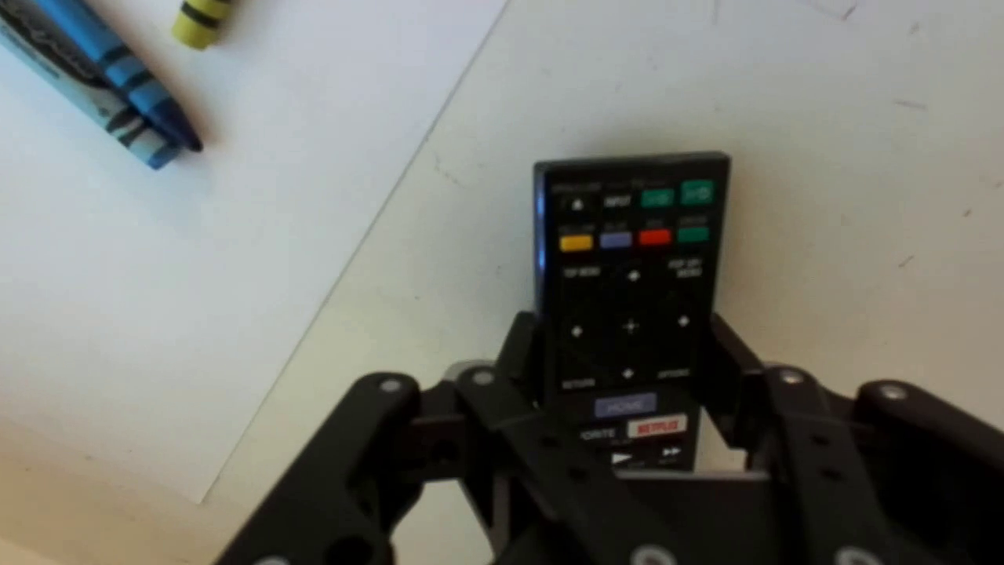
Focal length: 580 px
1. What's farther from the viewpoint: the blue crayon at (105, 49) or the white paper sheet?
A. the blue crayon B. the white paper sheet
B.
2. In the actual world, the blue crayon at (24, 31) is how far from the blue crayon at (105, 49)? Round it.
0.02 m
